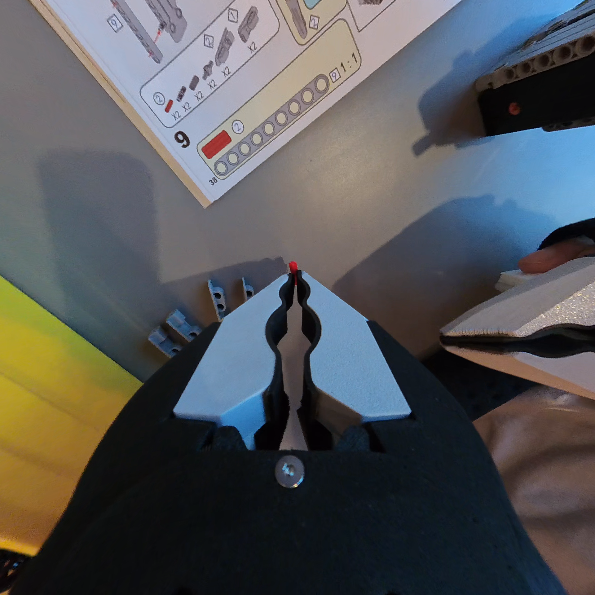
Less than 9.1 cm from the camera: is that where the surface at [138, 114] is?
No.
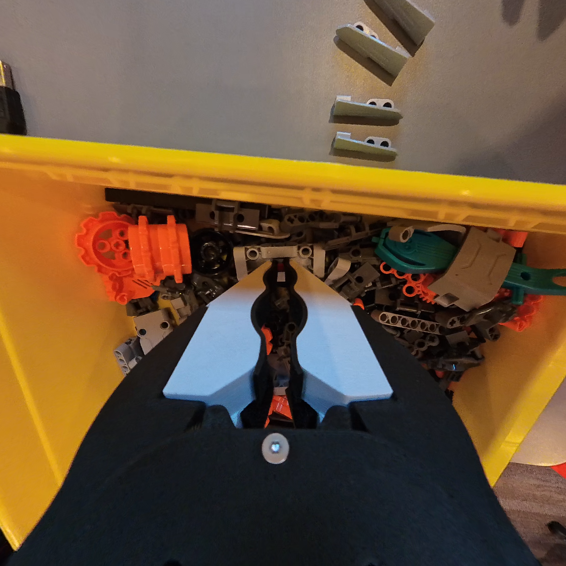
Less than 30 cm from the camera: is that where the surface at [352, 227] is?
Yes.
